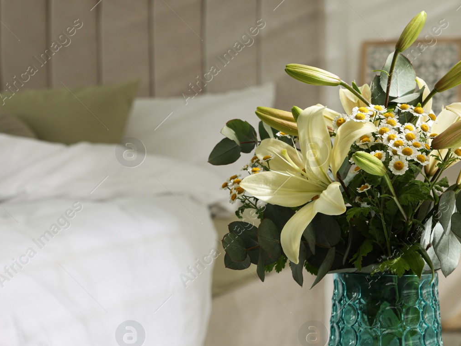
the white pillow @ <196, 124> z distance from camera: 271.5 cm.
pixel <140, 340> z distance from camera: 188.0 cm.
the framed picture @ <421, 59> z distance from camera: 297.4 cm.
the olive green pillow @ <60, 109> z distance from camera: 271.5 cm.
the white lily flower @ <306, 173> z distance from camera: 140.0 cm.
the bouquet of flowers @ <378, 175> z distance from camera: 137.2 cm.
